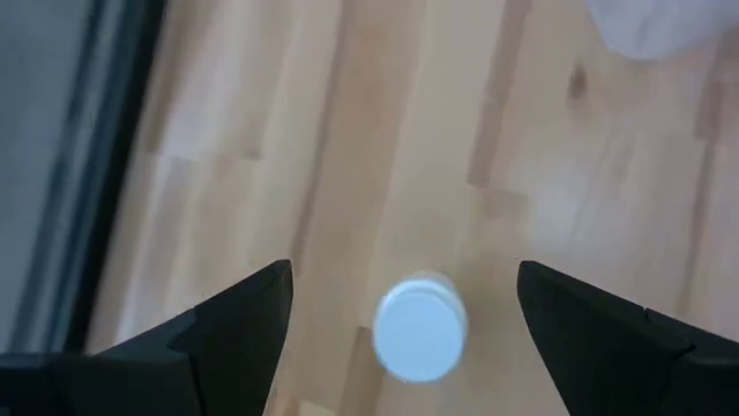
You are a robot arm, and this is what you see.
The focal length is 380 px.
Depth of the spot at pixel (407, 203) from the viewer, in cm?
24.6
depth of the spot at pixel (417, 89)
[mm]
249
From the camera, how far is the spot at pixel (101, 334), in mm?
279
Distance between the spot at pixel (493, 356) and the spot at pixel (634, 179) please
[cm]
13.4
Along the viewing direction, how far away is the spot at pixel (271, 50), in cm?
27.4
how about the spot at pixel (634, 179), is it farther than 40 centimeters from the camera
Nope
